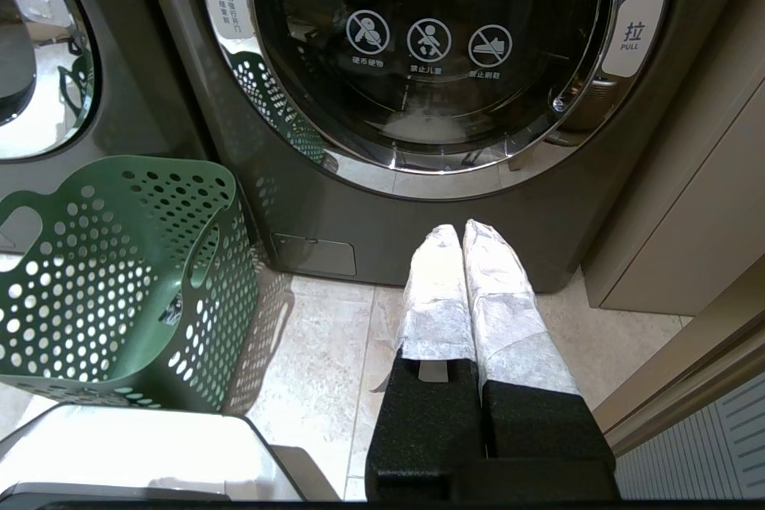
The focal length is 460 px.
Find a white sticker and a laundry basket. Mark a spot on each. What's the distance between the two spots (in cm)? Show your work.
White sticker: pixel (634, 50), depth ≈ 53.8 cm
Laundry basket: pixel (108, 324), depth ≈ 80.6 cm
Gap in the image plane ≈ 89.1 cm
Depth gap = 80.6 - 53.8 = 26.8 cm
Distance = √(gap in the image plane² + depth gap²) = √(89.1² + 26.8²) = 93.0 cm
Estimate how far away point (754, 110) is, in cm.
57.3
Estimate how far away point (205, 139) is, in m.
0.78
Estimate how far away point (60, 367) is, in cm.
71.2
